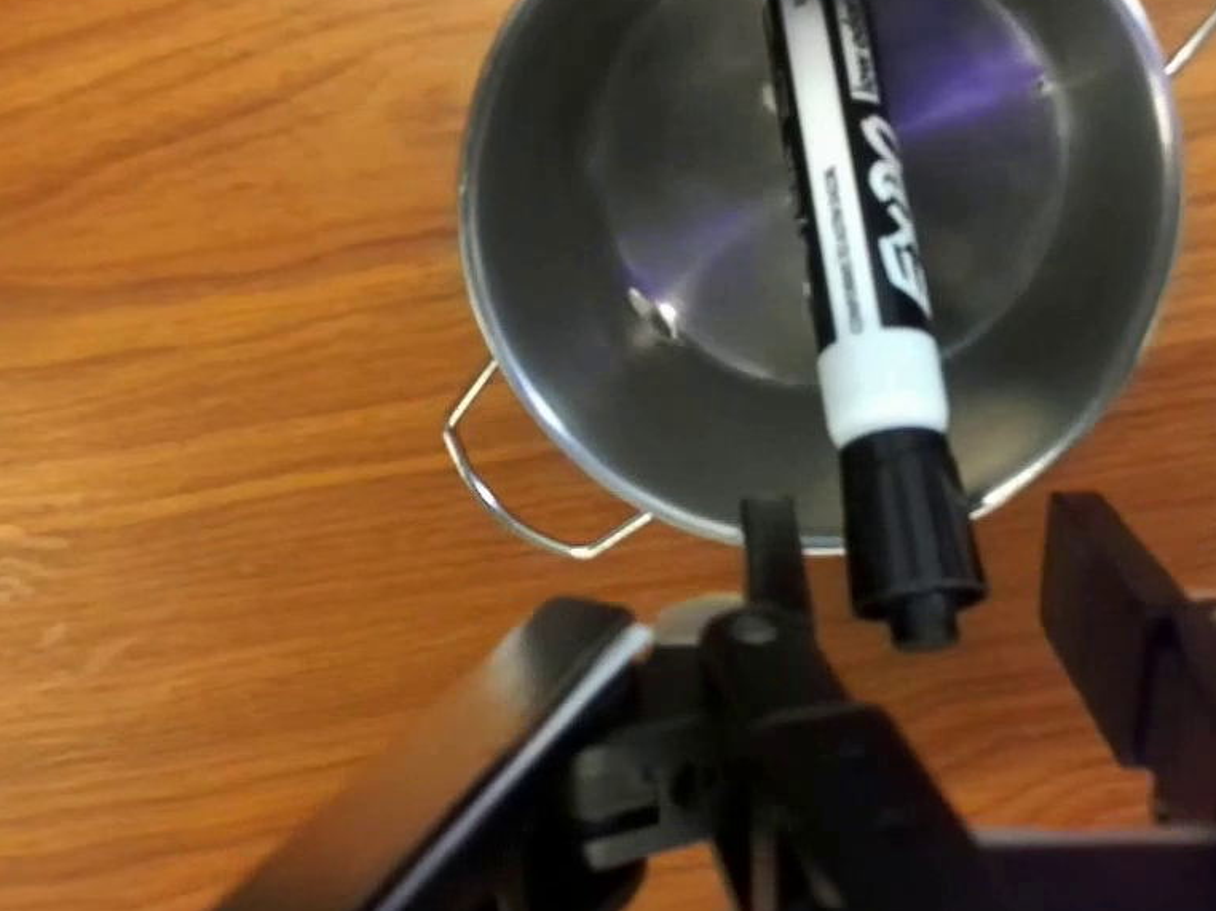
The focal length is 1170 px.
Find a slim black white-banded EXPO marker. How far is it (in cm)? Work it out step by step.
Location: (910, 552)
Edges: (809, 285), (921, 266)
Span in the image = √((921 - 809)² + (285 - 266)²) = 114 px
Actual span ≈ 1.6 cm
Depth = focal length · actual span / span in the image = 1170 · 1.6 / 114 = 16.4 cm
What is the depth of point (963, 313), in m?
0.225
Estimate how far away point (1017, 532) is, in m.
0.247
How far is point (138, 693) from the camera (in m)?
0.292
